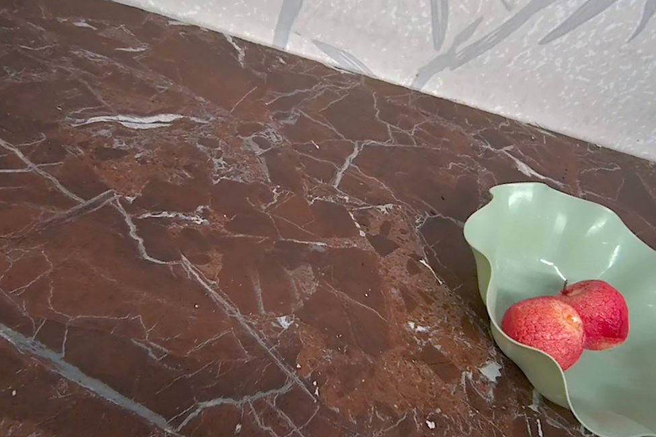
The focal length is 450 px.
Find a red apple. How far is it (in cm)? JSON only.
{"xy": [541, 321], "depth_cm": 34.7}
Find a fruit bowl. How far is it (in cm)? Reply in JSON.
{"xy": [654, 388], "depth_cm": 37.2}
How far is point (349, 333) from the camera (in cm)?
35.1
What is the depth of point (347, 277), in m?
0.384
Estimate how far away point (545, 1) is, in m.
0.572
